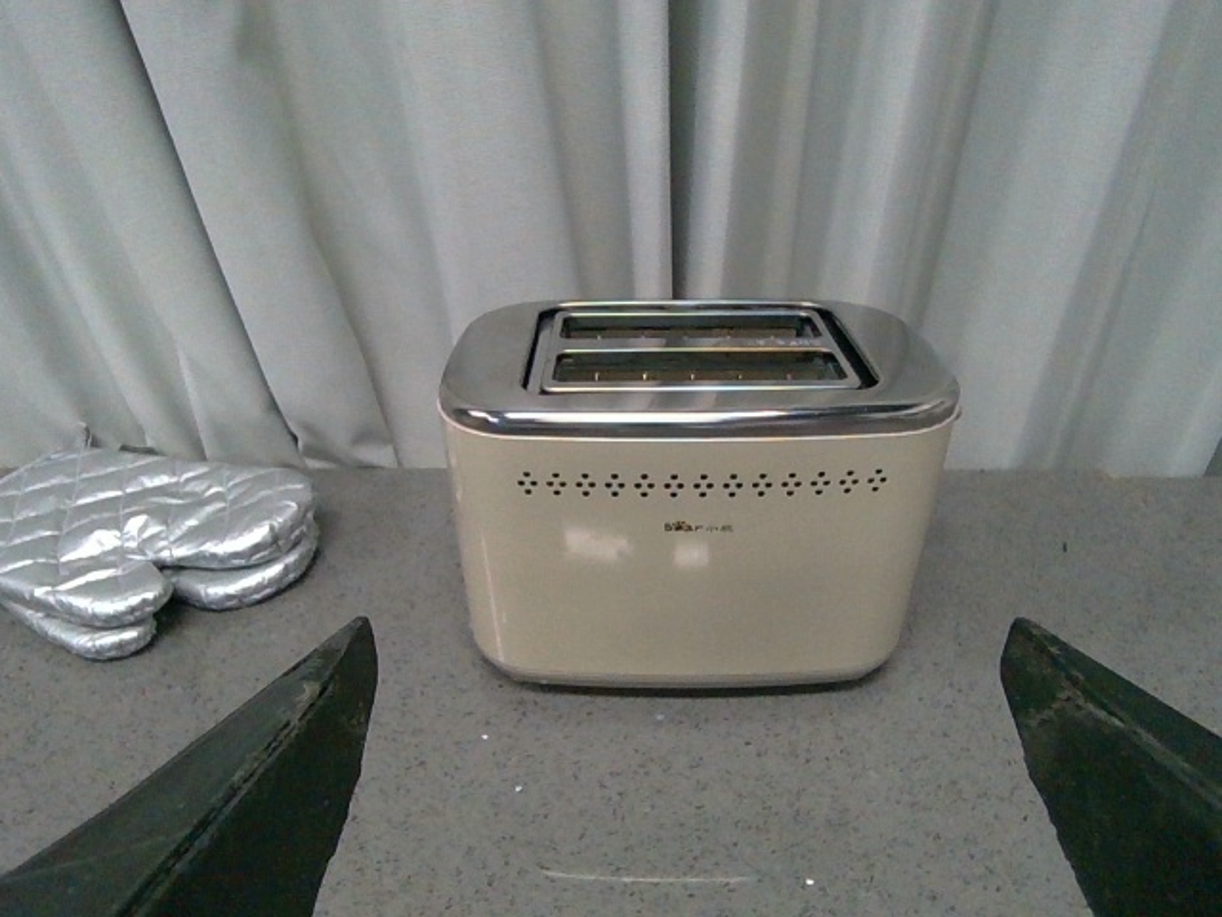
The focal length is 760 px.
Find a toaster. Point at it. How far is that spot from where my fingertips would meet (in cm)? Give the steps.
Where the fingertips would meet: pixel (671, 638), depth ≈ 10.0 cm
Toaster: pixel (694, 482), depth ≈ 34.2 cm
Ahead = object depth - fingertip depth = 34.2 - 10.0 = 24.2 cm
Right of the fingertips ≈ 2.9 cm
Down from the fingertips ≈ -1.6 cm
Distance = √(ahead² + right² + down²) = √(24.2² + 2.9² + (-1.6)²) = 24.4 cm
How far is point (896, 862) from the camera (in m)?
0.346
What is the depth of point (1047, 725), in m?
0.090
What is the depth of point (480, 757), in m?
0.395
